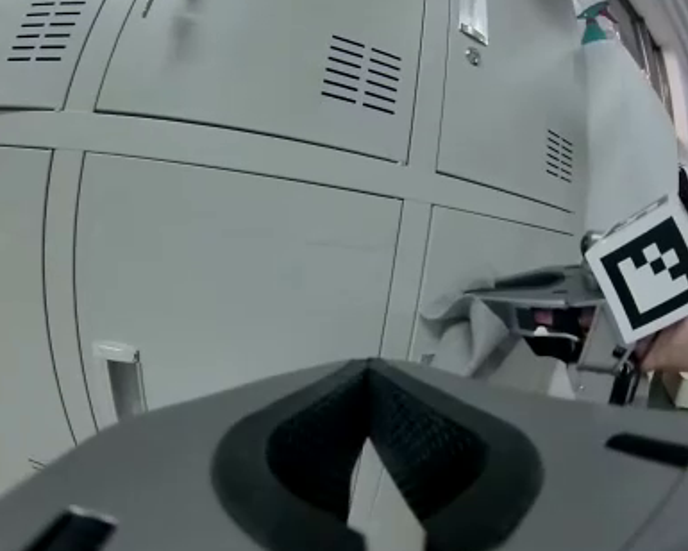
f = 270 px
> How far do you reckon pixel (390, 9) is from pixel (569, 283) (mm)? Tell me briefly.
Approximately 291 mm.
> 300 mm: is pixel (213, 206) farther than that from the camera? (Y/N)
N
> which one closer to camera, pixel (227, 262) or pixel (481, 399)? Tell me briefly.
Going with pixel (481, 399).
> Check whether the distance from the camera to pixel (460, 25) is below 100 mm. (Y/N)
N
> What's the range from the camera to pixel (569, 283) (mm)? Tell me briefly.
169 mm from the camera.
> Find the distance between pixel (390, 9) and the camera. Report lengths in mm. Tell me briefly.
It's roughly 177 mm from the lens.
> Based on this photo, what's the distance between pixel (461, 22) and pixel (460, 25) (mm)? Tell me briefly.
Around 7 mm.
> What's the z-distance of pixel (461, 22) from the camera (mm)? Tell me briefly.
I'd estimate 197 mm.
